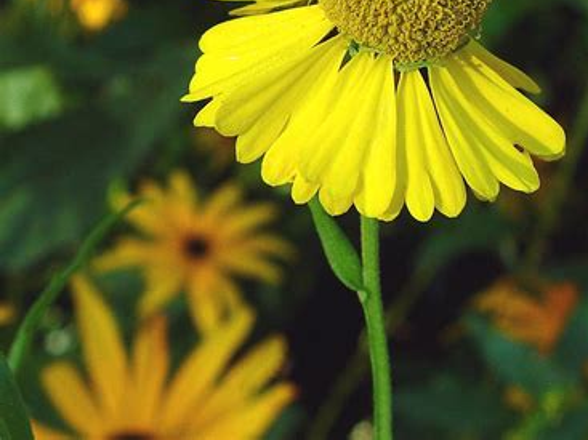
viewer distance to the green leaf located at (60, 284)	0.211 metres.
